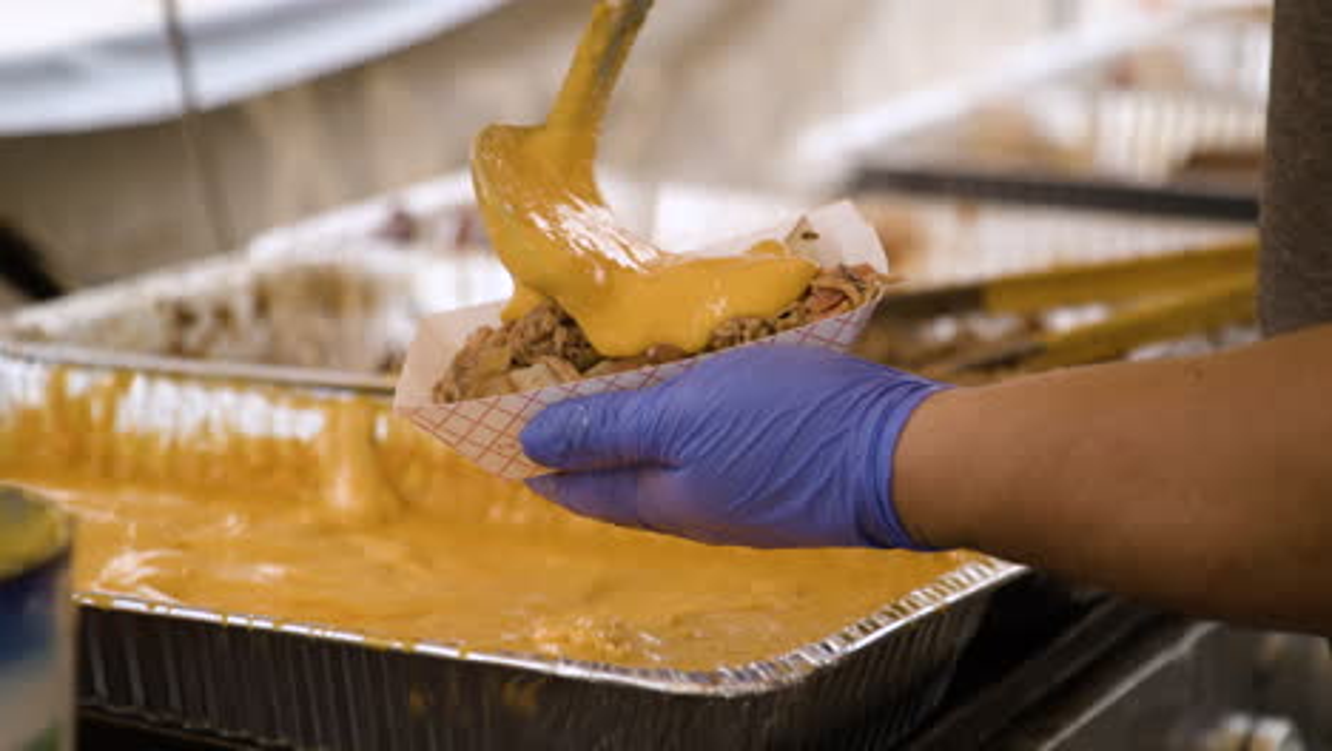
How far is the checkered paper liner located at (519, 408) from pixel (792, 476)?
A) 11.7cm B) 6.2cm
A) 11.7cm
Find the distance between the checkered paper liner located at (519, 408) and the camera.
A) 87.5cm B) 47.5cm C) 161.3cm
A) 87.5cm
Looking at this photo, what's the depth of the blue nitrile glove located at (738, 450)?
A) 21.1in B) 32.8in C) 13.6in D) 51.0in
B) 32.8in
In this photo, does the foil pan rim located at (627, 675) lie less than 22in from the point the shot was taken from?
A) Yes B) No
B) No
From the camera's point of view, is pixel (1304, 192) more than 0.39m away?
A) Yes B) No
A) Yes
